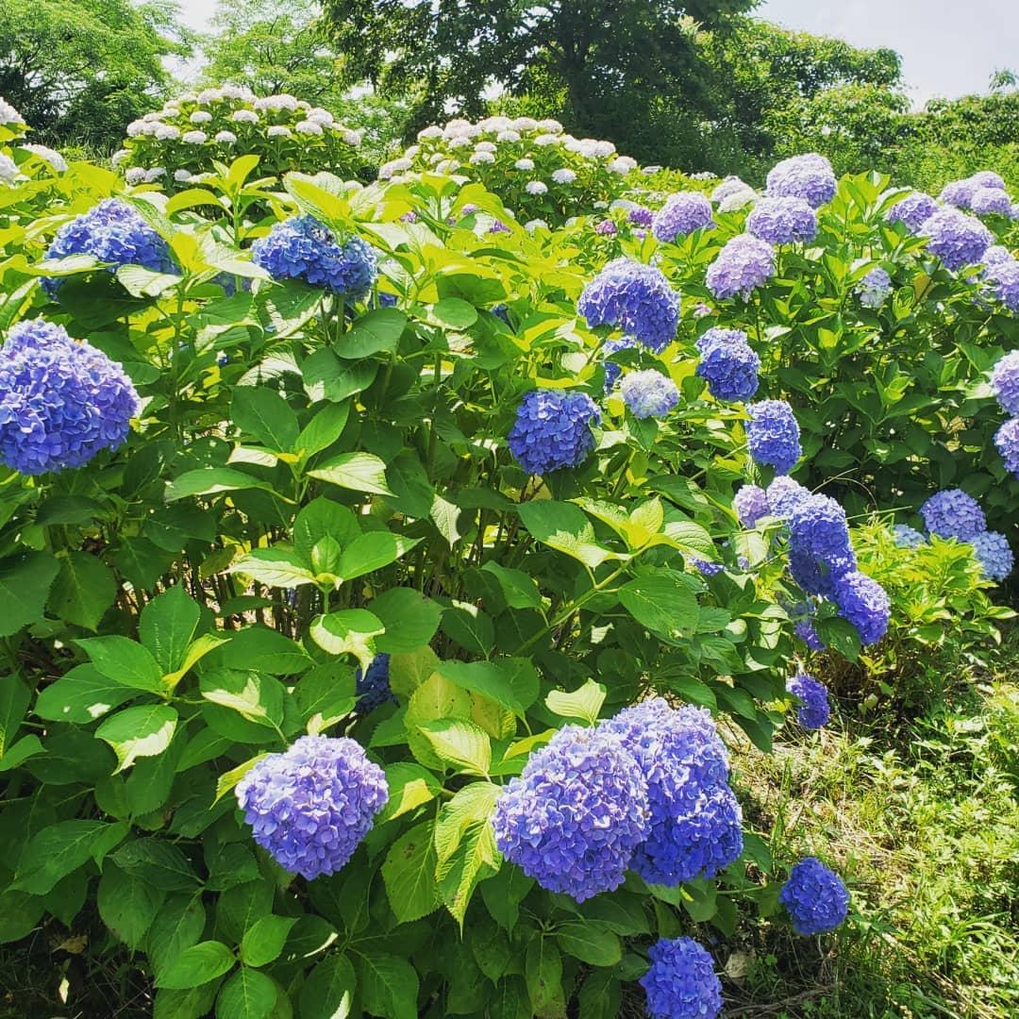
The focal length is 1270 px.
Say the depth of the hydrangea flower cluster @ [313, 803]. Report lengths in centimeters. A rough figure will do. I'd estimate 141 centimeters.
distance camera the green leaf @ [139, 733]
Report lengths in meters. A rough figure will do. Maybe 1.47 meters.
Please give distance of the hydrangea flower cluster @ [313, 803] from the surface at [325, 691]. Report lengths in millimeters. I'd say 206 millimeters.
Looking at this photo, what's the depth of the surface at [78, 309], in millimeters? Estimated at 1760 millimeters.
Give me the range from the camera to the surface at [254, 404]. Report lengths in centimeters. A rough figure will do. About 169 centimeters from the camera.
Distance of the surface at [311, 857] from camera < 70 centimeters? No
